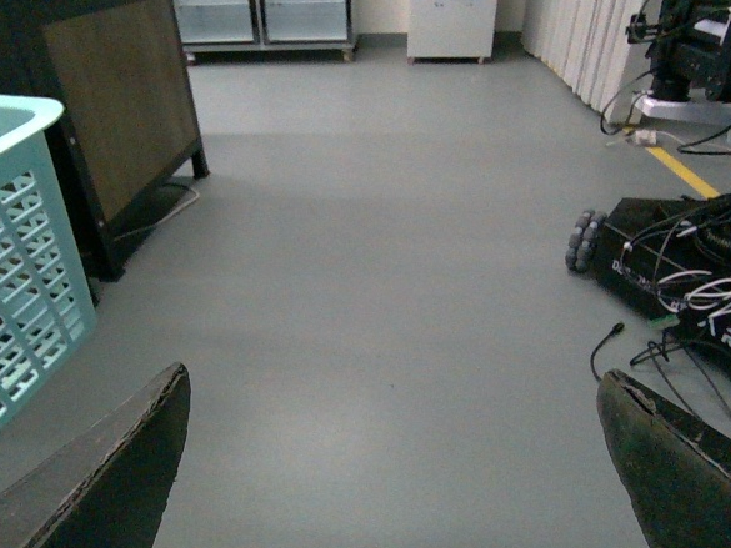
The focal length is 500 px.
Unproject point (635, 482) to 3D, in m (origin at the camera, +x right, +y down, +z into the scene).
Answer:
(0.048, 0.037, 0.089)

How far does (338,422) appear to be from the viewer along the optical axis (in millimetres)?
779

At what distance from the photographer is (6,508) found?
0.062 meters

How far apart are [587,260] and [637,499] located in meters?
1.057

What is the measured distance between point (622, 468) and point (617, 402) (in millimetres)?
12

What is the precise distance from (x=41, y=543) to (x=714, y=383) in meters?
1.037

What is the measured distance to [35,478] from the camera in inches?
2.60

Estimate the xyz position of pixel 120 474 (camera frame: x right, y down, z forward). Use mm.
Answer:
(-36, 30, 73)

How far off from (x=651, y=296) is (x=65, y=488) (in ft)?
3.442

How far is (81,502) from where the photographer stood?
65mm

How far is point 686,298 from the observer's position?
0.844 m

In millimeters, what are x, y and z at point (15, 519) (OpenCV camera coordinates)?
(-43, 30, 60)

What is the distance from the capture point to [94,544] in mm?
68

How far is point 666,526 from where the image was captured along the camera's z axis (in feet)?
0.270

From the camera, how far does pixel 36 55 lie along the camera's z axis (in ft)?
2.793

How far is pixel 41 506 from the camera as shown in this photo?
2.44 inches

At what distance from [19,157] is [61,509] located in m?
0.409

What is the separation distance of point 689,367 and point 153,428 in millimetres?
1018
